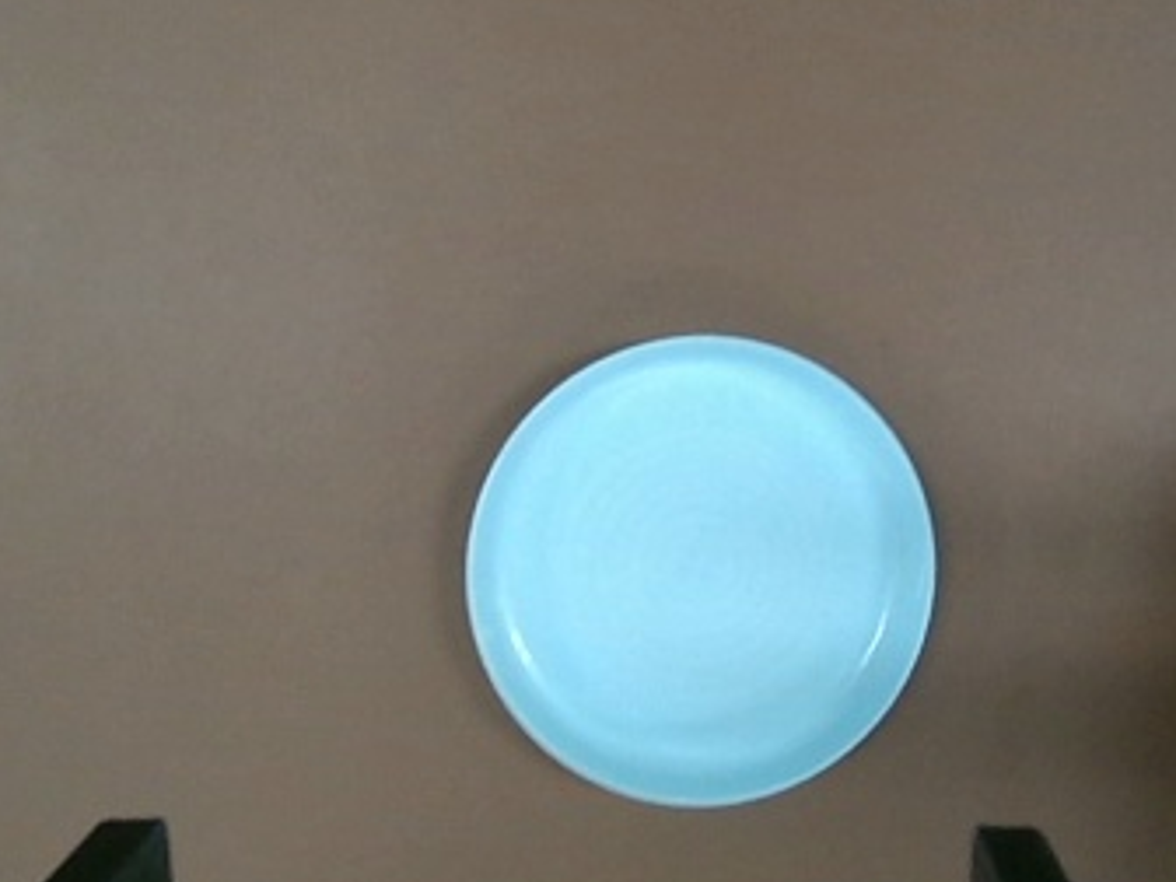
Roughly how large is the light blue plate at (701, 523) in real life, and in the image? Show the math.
Real size ≈ 18.6 cm
Opposite edges: (701, 337), (701, 803)
Apparent size = 803 - 337 = 466 px
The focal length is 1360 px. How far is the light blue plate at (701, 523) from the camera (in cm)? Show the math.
Distance from the camera = focal length × real size / apparent size = 1360 × 18.6 / 466 = 54.3 cm
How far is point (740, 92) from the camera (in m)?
0.558
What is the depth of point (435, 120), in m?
0.549
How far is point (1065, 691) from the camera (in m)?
0.566
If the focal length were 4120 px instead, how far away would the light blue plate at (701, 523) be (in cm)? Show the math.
Distance from the camera = focal length × real size / apparent size = 4120 × 18.6 / 466 = 164.4 cm
